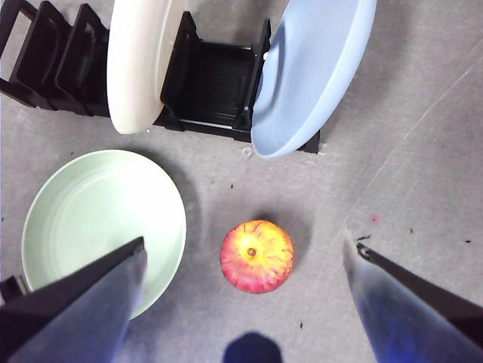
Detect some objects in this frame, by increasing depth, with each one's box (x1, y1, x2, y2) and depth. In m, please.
1. light blue plate: [251, 0, 377, 158], 0.309 m
2. red and yellow apple: [220, 220, 294, 293], 0.314 m
3. light green plate: [22, 150, 186, 318], 0.416 m
4. black dish rack: [0, 0, 320, 154], 0.419 m

